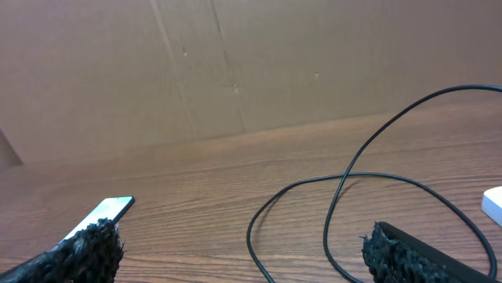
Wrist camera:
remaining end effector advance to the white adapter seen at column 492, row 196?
6.1 inches

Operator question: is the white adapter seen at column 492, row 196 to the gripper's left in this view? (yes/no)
no

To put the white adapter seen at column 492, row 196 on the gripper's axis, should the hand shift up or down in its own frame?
down

